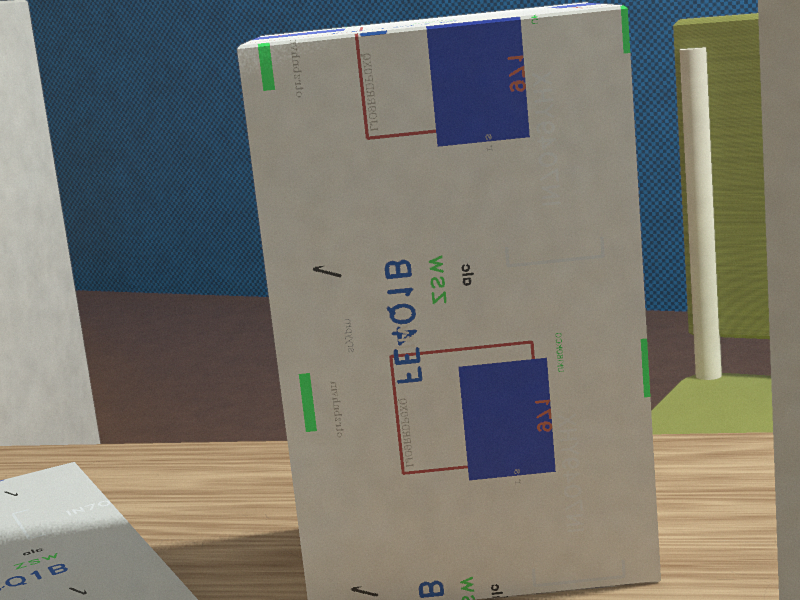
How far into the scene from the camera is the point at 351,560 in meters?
0.363

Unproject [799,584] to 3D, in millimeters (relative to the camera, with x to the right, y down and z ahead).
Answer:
(61, 44, 200)

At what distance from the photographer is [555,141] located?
337mm

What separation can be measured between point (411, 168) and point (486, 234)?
0.026 m

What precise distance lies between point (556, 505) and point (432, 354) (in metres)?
0.056

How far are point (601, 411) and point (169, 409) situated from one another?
279.4 centimetres

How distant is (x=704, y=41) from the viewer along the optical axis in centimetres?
135.7

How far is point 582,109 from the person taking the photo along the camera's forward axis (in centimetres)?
33.5

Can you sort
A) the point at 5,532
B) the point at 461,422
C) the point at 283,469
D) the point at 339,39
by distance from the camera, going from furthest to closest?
the point at 283,469, the point at 5,532, the point at 461,422, the point at 339,39

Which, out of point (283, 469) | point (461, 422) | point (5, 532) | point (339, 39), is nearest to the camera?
point (339, 39)

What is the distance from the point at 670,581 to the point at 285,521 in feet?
0.441

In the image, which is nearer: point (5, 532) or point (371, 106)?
point (371, 106)

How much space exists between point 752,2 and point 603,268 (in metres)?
3.019

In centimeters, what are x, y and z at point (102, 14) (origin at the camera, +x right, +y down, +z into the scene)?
(-94.9, -91.0, 415.6)

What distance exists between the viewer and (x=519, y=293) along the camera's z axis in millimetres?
346

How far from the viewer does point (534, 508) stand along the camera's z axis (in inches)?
14.21

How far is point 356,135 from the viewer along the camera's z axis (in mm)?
336

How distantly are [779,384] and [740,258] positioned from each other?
1241 millimetres

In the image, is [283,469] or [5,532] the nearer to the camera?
[5,532]

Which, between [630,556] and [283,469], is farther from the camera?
[283,469]

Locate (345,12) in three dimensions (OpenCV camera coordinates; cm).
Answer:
(-15.6, -82.1, 372.4)

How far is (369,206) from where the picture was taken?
34.0 cm

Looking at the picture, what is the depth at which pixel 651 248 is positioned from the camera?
345.5cm
